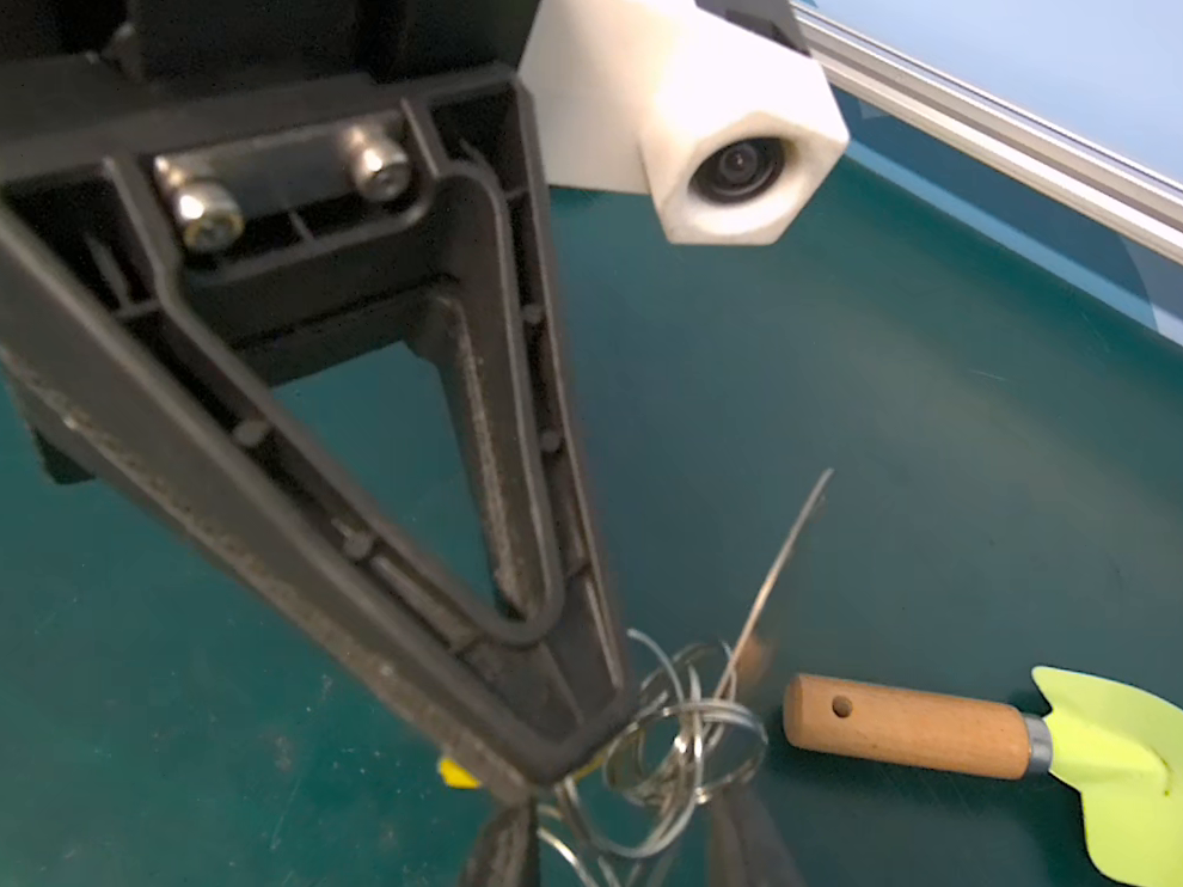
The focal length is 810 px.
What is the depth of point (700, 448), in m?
0.379
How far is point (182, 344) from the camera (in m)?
0.083
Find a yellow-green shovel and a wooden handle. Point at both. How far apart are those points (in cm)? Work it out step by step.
Yellow-green shovel: at (1177, 799), depth ≈ 27.5 cm
Wooden handle: at (890, 723), depth ≈ 27.1 cm
Difference in the image plane ≈ 10.2 cm
Depth difference = 27.5 − 27.1 = 0.4 cm
Distance = √(difference in the image plane² + depth difference²) = √(10.2² + 0.4²) = 10.2 cm
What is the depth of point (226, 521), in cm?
8.5
